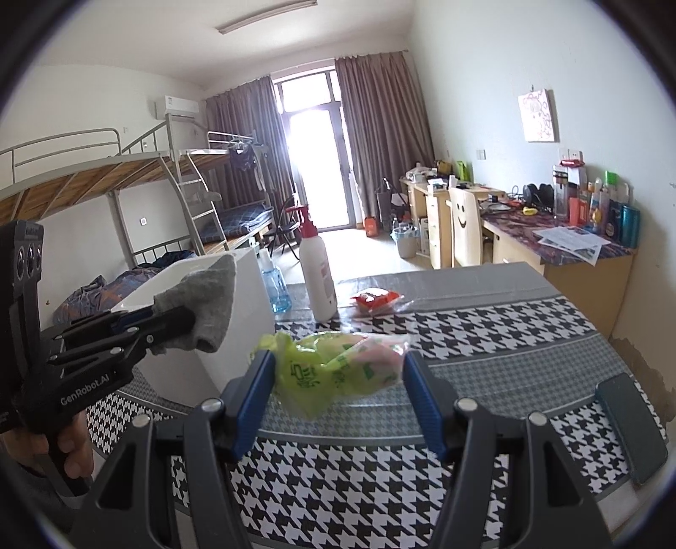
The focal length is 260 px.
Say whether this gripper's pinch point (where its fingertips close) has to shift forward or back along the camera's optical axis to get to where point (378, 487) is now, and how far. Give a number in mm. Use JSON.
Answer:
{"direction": "forward", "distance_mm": 51}

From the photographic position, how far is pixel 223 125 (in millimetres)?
3206

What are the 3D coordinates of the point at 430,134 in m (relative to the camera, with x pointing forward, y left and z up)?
(3.025, -1.303, 2.169)

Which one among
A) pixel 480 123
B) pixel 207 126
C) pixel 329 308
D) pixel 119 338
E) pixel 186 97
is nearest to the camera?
pixel 119 338

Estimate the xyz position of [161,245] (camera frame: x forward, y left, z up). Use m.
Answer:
(1.965, 1.627, 0.394)

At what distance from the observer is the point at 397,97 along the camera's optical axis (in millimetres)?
2873

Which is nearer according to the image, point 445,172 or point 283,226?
point 445,172

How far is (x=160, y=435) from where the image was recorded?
60 mm

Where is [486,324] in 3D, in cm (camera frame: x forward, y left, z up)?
(35.5, -23.0, -5.6)

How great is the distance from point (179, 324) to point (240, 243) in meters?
2.832

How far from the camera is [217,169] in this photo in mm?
3534

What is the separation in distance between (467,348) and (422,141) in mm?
3666

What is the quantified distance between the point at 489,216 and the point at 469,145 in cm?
158.1

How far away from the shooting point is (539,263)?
0.536 m

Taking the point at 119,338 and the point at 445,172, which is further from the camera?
the point at 445,172

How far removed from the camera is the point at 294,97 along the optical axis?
313.2 centimetres

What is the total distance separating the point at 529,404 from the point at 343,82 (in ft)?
13.254

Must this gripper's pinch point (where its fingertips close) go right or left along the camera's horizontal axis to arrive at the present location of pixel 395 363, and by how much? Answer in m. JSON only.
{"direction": "right", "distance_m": 0.025}

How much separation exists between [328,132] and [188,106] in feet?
7.135

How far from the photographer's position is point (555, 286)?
51.3 cm

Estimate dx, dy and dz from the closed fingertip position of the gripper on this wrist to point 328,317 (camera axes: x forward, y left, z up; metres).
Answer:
(0.316, 0.017, -0.014)

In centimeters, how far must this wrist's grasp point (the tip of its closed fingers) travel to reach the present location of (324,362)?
1.6

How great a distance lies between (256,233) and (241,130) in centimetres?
172.7

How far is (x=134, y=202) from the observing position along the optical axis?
205.7 centimetres

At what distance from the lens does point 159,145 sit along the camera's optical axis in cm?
228.4

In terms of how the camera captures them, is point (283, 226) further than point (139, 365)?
Yes

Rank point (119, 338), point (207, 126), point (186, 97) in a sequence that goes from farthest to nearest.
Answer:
point (207, 126)
point (186, 97)
point (119, 338)
